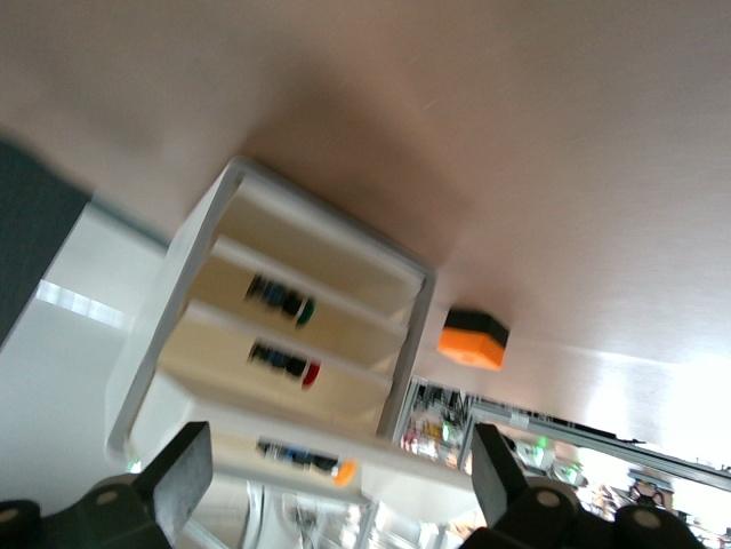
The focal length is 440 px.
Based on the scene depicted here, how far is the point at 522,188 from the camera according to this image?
34.0 cm

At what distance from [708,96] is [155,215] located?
760 mm

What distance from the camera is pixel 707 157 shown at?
0.25 meters

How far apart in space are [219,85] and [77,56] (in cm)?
14.3

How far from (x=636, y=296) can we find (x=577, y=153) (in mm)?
228

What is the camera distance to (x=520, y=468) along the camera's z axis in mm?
120

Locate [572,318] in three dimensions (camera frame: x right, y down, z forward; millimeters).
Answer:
(255, 49, 552)

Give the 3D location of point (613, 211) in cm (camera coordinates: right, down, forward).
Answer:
(18.2, -5.1, 32.7)

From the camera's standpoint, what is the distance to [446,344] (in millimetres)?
678

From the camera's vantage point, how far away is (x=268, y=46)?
0.952 feet

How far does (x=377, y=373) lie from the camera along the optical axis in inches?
20.49

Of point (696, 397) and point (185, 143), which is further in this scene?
point (696, 397)

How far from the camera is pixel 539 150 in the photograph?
0.29m

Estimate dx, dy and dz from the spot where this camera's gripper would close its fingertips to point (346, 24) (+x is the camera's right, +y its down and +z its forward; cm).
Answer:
(-0.3, -20.8, 8.8)

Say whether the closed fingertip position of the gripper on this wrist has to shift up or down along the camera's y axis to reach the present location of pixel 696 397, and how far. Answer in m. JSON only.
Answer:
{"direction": "down", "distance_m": 0.121}

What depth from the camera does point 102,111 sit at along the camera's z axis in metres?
0.46

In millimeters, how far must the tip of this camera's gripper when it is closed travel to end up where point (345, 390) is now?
393

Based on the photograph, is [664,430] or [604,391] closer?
[604,391]

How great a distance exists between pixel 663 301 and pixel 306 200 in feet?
1.23

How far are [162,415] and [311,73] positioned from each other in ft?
0.88

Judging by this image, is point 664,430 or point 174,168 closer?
point 174,168

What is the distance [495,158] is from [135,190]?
1.868ft

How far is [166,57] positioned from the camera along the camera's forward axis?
0.34 metres

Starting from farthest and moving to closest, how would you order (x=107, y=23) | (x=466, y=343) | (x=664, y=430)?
1. (x=664, y=430)
2. (x=466, y=343)
3. (x=107, y=23)

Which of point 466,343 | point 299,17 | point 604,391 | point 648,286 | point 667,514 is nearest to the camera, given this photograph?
point 667,514

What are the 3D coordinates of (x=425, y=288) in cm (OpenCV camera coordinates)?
(7.1, 1.2, 55.6)

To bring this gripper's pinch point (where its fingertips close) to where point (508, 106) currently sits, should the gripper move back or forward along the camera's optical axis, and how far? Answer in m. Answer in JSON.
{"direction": "forward", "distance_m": 0.104}
